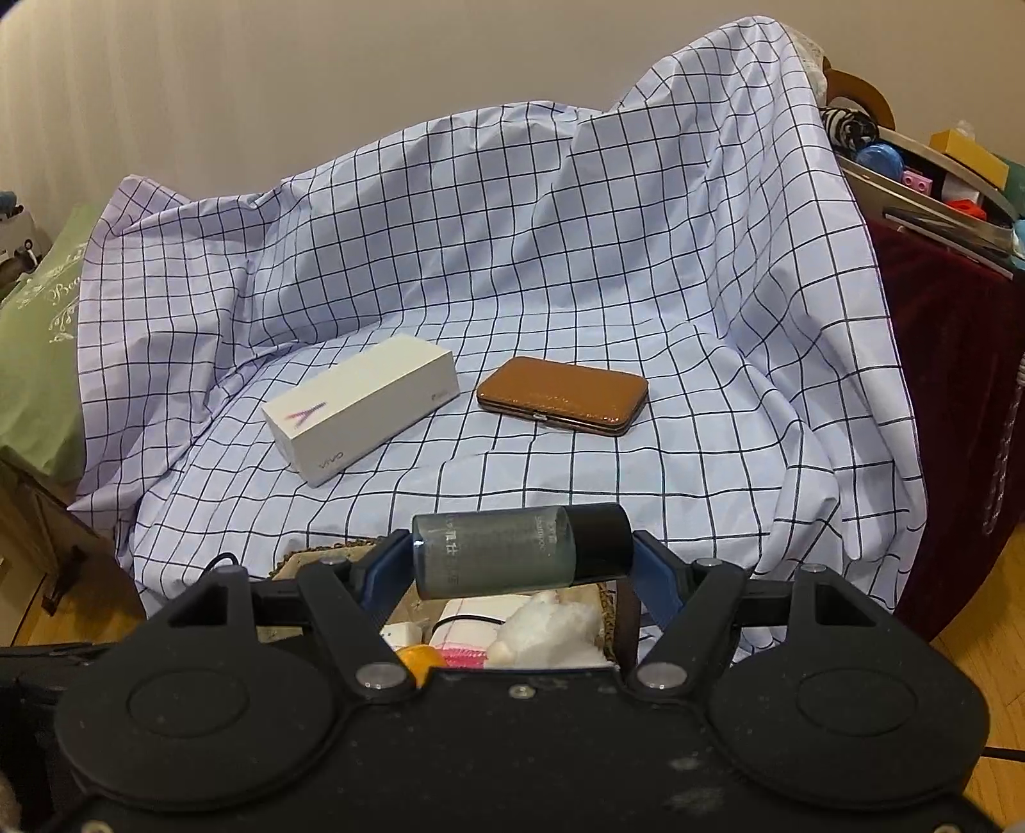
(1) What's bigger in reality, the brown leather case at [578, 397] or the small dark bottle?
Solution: The brown leather case.
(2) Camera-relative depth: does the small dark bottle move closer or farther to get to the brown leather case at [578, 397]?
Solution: Farther.
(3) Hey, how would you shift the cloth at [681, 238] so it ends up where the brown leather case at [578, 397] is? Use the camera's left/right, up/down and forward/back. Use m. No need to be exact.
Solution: 0.14 m to the left, 0.20 m down, 0.10 m back.
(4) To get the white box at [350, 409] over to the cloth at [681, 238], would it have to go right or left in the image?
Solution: Right.
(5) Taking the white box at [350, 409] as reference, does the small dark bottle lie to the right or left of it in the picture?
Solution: Right.
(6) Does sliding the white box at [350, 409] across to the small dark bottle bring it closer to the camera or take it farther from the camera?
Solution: Closer.
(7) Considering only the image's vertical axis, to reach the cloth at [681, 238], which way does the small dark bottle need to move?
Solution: Up.
